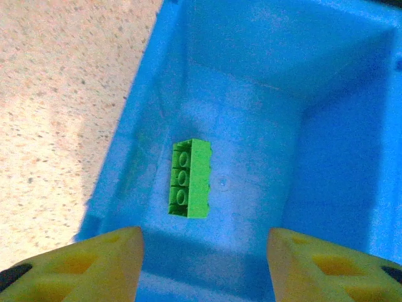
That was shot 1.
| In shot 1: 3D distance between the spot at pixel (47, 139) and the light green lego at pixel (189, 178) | 143mm. |
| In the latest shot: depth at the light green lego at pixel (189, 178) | 202mm. |
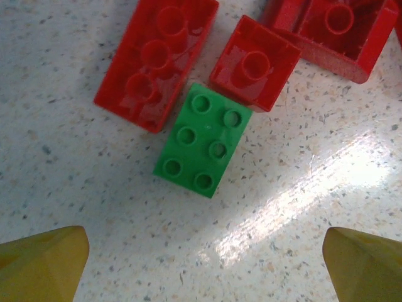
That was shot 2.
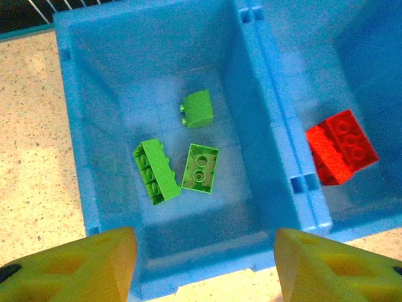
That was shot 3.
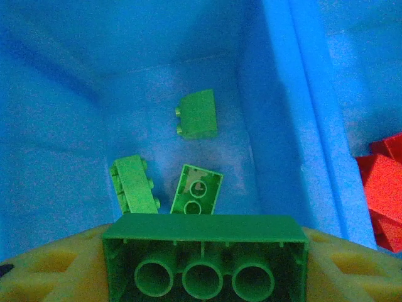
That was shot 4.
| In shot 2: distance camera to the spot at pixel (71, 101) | 130mm. |
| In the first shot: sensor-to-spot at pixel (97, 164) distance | 230mm. |
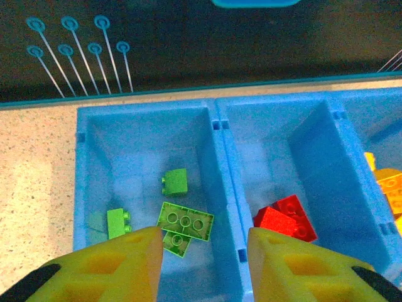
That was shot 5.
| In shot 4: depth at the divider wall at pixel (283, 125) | 113mm. |
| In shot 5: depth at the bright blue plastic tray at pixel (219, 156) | 259mm. |
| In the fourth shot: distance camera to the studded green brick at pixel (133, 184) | 176mm. |
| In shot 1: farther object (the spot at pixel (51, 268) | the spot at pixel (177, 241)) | The spot at pixel (177, 241). |
